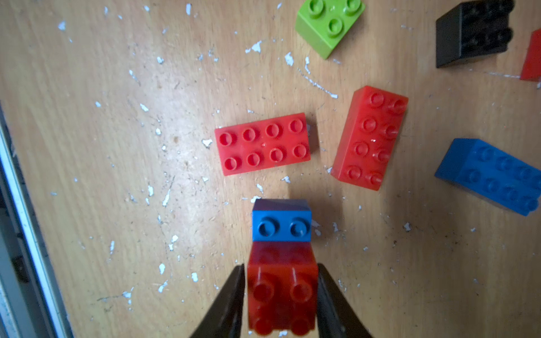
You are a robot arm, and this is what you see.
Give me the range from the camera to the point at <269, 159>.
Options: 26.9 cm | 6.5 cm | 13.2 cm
13.2 cm

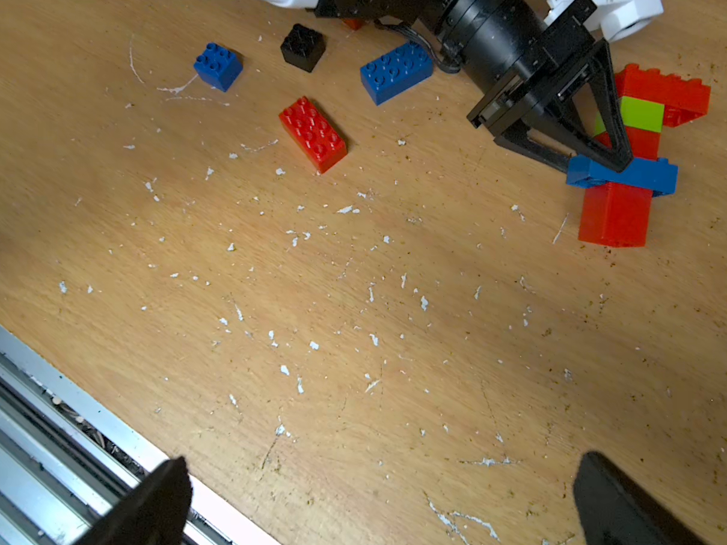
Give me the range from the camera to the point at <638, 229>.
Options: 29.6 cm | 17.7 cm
29.6 cm

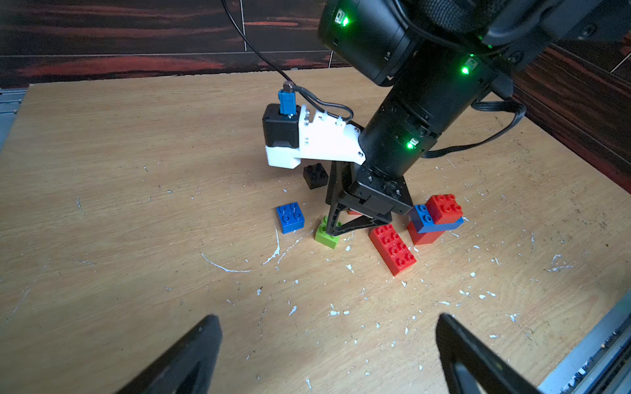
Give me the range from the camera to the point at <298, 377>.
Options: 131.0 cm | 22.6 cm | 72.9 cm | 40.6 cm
22.6 cm

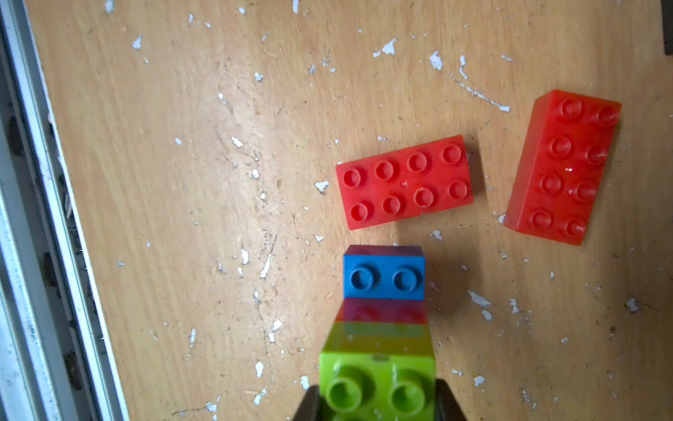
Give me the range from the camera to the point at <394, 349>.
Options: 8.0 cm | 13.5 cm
8.0 cm

